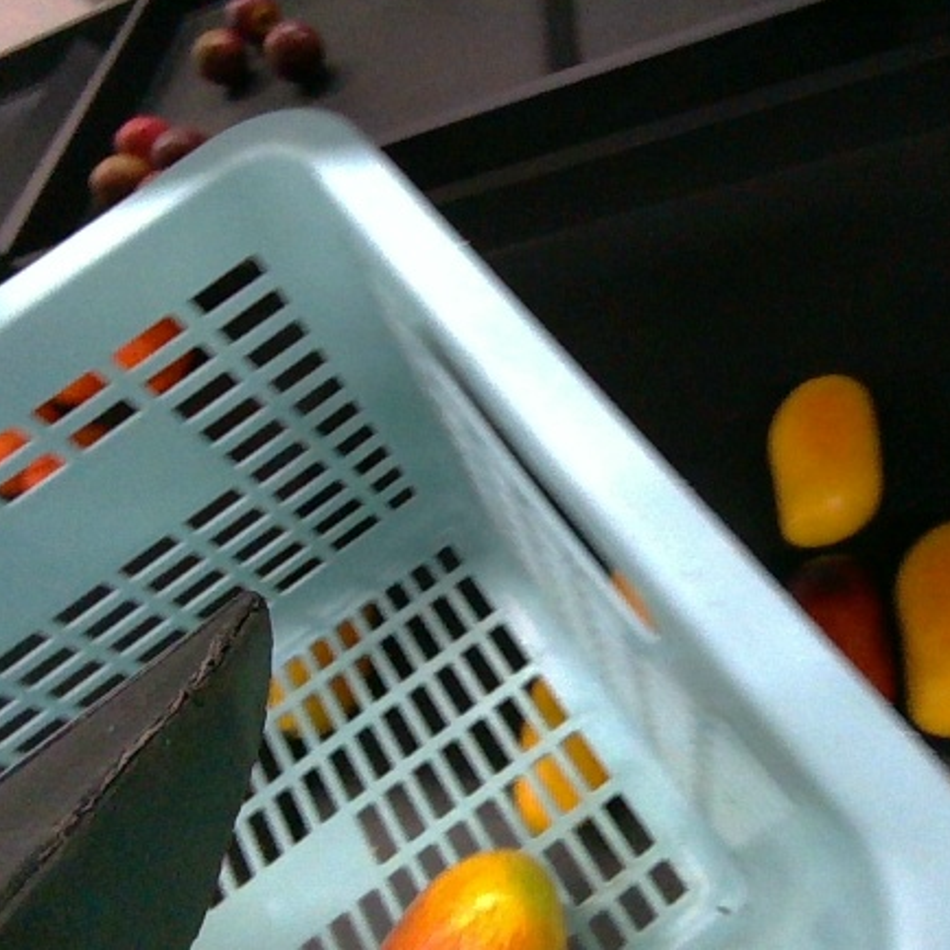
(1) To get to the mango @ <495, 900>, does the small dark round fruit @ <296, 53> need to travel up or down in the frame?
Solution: Down.
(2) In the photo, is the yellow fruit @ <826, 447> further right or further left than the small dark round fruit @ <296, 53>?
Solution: Right.
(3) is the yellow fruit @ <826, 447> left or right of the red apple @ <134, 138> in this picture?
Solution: Right.
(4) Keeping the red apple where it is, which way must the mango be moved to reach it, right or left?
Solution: Left.
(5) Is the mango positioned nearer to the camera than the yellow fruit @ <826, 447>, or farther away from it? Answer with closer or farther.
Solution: Closer.
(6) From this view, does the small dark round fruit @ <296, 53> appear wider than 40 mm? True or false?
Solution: True.
